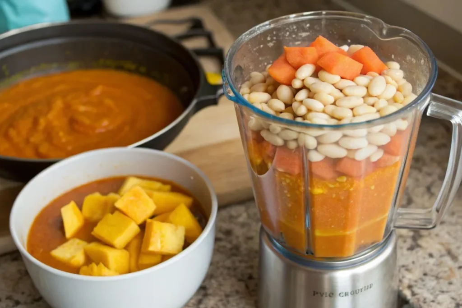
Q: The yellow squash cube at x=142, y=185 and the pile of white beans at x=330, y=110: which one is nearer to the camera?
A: pile of white beans
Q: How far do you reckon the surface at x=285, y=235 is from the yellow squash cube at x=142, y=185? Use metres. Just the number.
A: 0.136
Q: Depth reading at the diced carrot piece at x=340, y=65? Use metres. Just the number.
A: 0.482
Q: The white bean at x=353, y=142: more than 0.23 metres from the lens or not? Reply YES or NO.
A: YES.
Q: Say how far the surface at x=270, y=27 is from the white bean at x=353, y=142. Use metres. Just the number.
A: 0.134
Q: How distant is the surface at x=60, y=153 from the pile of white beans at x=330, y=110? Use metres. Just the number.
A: 0.311
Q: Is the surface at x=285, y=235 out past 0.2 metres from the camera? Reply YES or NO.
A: YES.
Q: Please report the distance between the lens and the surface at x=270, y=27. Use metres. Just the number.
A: 0.547
